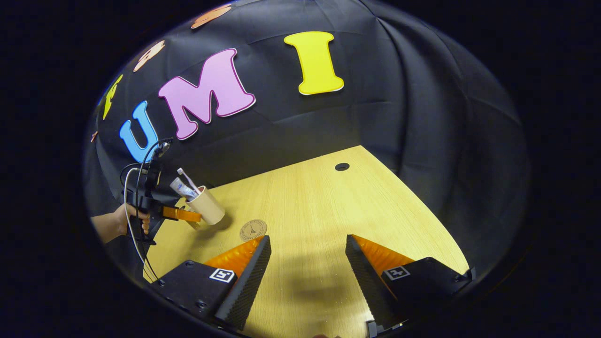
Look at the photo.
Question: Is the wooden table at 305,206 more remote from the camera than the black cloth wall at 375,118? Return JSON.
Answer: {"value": false}

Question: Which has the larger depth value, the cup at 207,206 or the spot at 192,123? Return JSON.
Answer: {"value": "spot at 192,123"}

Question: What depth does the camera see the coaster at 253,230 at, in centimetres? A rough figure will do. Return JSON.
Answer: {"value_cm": 38}

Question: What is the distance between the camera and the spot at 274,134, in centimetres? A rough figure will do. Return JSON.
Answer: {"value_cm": 56}

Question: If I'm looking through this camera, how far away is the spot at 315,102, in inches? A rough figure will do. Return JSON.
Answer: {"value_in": 19}

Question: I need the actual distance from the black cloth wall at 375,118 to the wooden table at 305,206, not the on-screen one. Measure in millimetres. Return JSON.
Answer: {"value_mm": 485}

